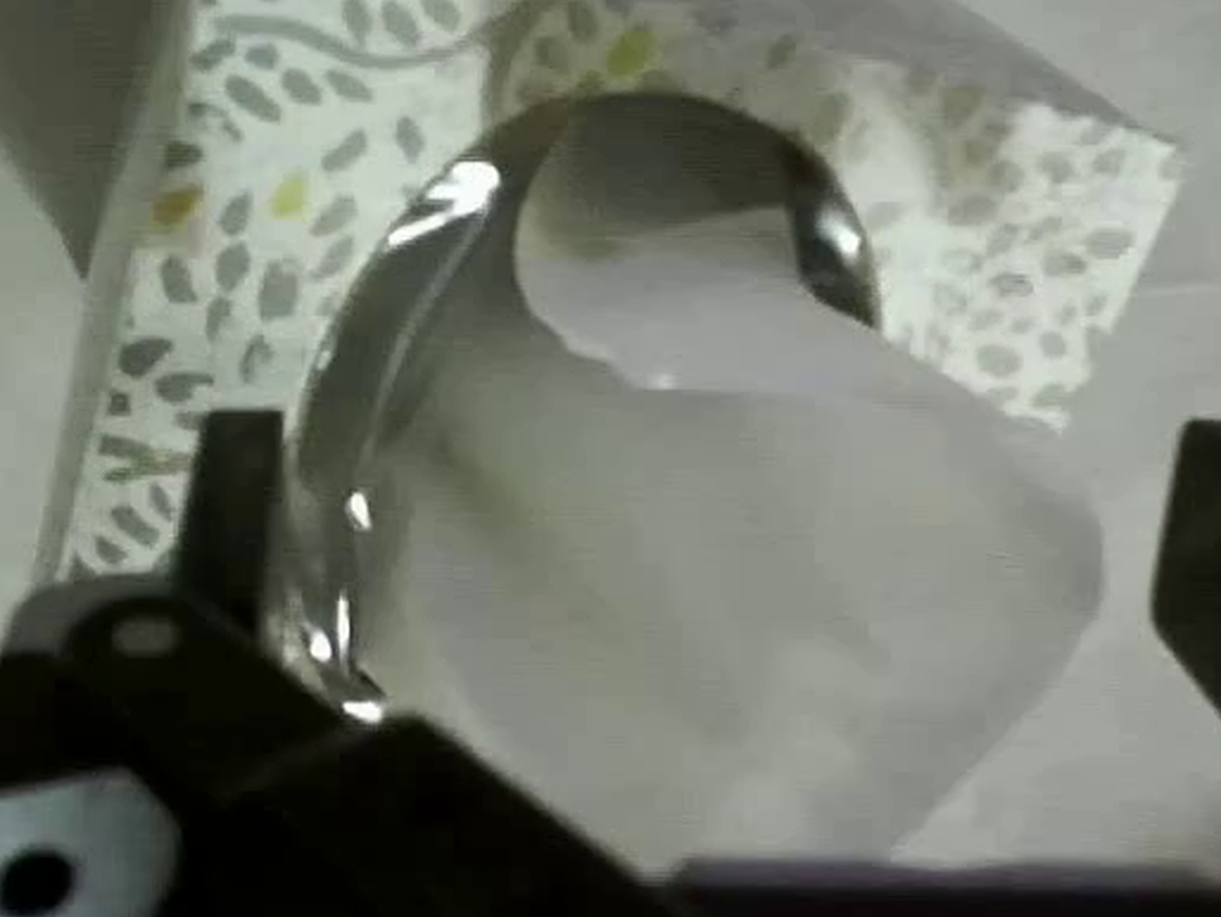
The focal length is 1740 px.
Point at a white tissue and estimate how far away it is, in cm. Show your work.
Location: (749, 540)
Edges: (446, 358), (995, 737)
Size in the image = √((995 − 446)² + (737 − 358)²) = 667 px
Real size ≈ 7.2 cm
Distance = focal length × real size ÷ size in the image = 1740 × 7.2 ÷ 667 = 18.8 cm
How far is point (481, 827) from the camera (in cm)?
9.0
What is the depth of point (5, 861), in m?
0.111
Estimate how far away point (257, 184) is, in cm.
19.2
